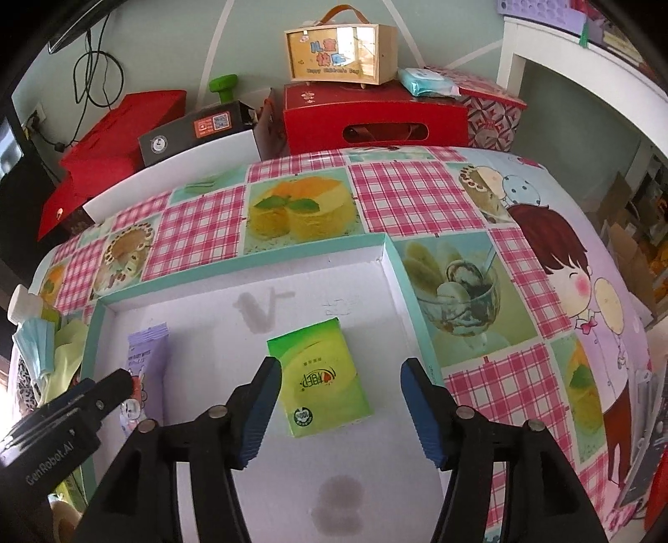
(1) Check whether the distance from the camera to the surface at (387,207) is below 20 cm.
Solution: no
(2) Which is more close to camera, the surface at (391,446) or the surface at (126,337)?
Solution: the surface at (391,446)
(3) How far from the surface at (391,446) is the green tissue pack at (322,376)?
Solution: approximately 6.4 cm
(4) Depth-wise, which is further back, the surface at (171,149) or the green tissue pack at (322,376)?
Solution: the surface at (171,149)
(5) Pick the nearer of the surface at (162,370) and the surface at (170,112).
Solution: the surface at (162,370)
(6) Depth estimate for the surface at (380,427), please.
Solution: approximately 14.4 cm
